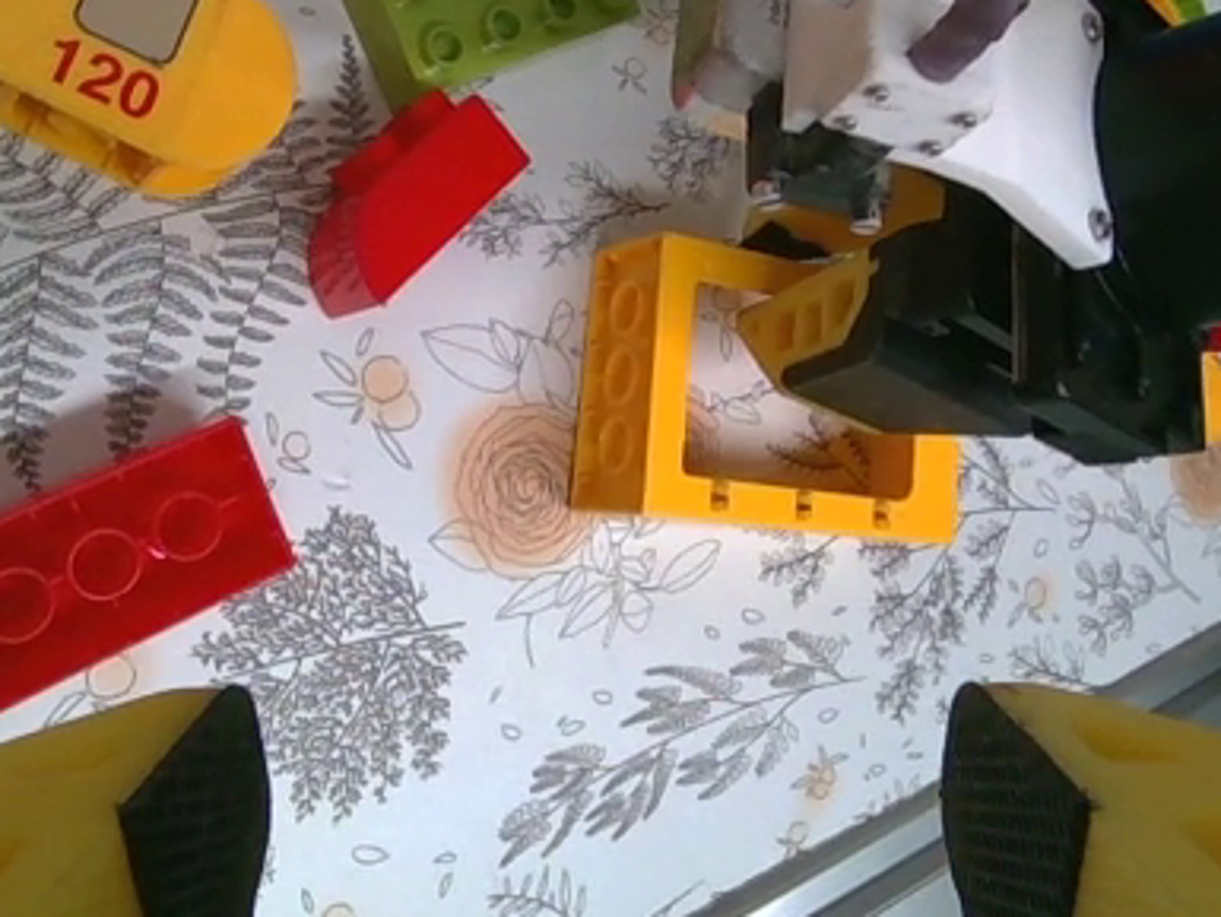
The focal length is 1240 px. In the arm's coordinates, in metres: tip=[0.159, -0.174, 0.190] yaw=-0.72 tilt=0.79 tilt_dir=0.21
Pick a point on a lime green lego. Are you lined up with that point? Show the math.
Lime green lego: at (448, 11)
Where the gripper would land if lowered vertically: (158, 597)
Error right in the picture ≈ 0.058 m
Error up in the picture ≈ 0.124 m
Picture right, in the arm's axes = (cos(yaw), sin(yaw)) = (cos(-0.72), sin(-0.72)) = (0.752, -0.659)
Picture up, in the arm's axes = (-sin(yaw), cos(yaw)) = (0.659, 0.752)
Move = error right × picture right + error up × picture up = 0.058 × (0.752, -0.659) + 0.124 × (0.659, 0.752) = (0.125, 0.055) m
Goal = tip + move = (0.159, -0.174) + (0.125, 0.055) = (0.284, -0.119) m
Length of the move = √(0.125² + 0.055²) = 0.137 m
Lined up (within 0.02 m)? 0.137 ≥ 0.02, so no
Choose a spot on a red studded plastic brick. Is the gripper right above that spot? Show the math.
Red studded plastic brick: at (23, 598)
Where the gripper would land if lowered vertically: (158, 597)
Error right in the picture ≈ -0.023 m
Error up in the picture ≈ 0.001 m
Picture right, in the arm's axes = (cos(yaw), sin(yaw)) = (cos(-0.72), sin(-0.72)) = (0.752, -0.659)
Picture up, in the arm's axes = (-sin(yaw), cos(yaw)) = (0.659, 0.752)
Move = error right × picture right + error up × picture up = -0.023 × (0.752, -0.659) + 0.001 × (0.659, 0.752) = (-0.017, 0.016) m
Goal = tip + move = (0.159, -0.174) + (-0.017, 0.016) = (0.142, -0.158) m
Length of the move = √((-0.017)² + 0.016²) = 0.023 m
Lined up (within 0.02 m)? 0.023 ≥ 0.02, so no
